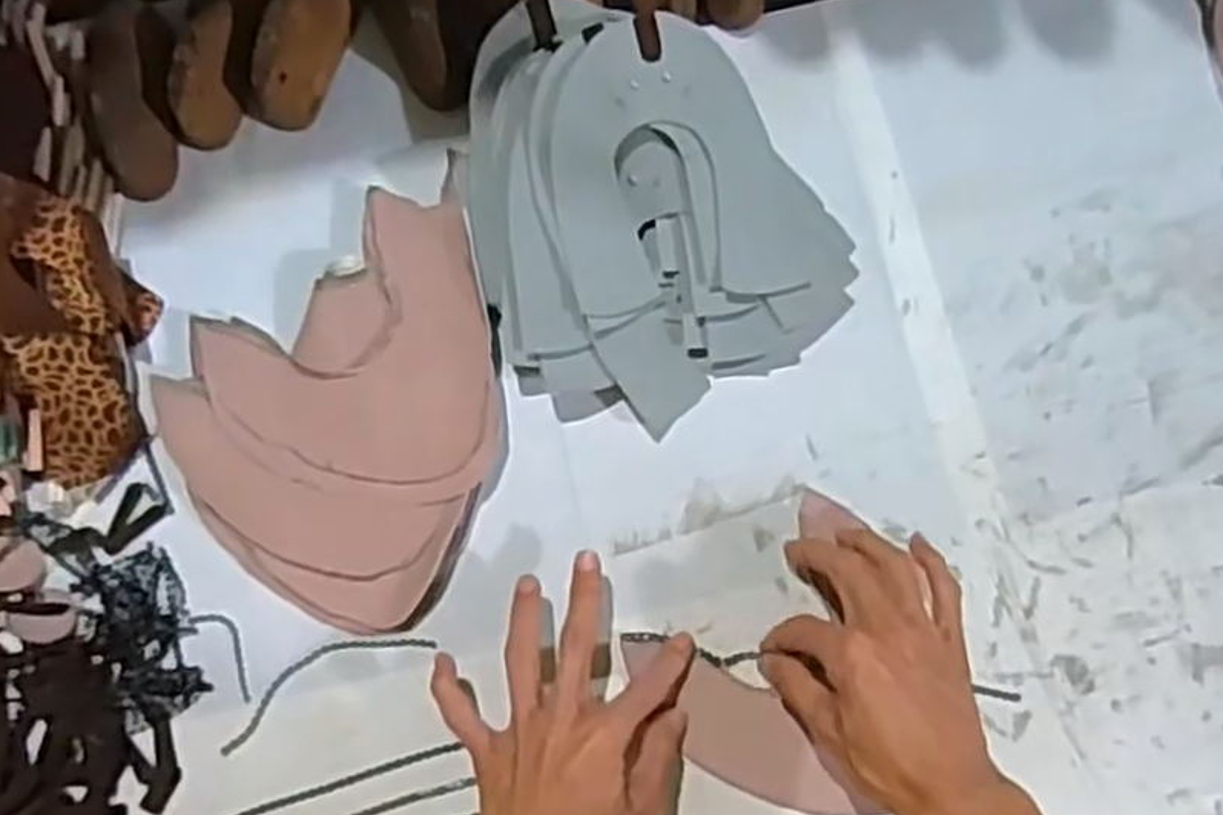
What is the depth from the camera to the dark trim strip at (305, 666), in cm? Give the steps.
Edges: (220, 749), (431, 640)
Real span parallel to the image plane ~ 13.7 cm
Apparent span = sqrt((431 - 220)**2 + (749 - 640)**2) = 237 px
Focal length ~ 1110 px
Distance from the camera = focal length * real span / apparent span = 1110 * 13.7 / 237 = 64.2 cm
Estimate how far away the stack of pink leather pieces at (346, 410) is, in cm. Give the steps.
Edges: (368, 190), (368, 636)
Real span parallel to the image plane ~ 26.5 cm
Apparent span = 636 - 190 = 446 px
Distance from the camera = focal length * real span / apparent span = 1110 * 26.5 / 446 = 66.0 cm
